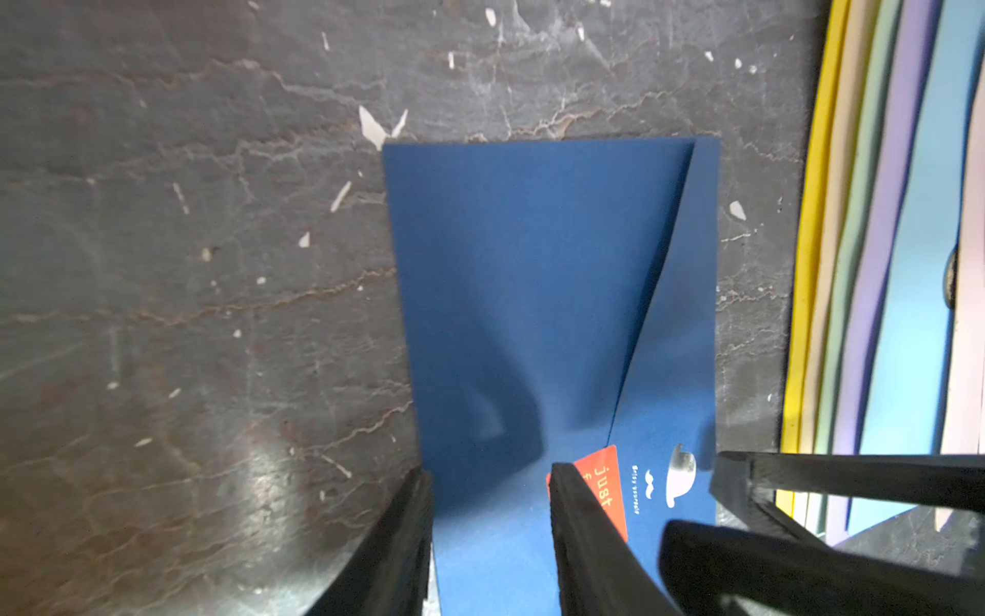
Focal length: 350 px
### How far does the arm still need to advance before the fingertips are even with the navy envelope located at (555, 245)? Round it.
3 cm.

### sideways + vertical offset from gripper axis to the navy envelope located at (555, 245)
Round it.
Right: 2 cm, up: 5 cm.

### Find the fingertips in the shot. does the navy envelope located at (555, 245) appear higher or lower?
Higher.

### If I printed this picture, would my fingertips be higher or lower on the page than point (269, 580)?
Higher.

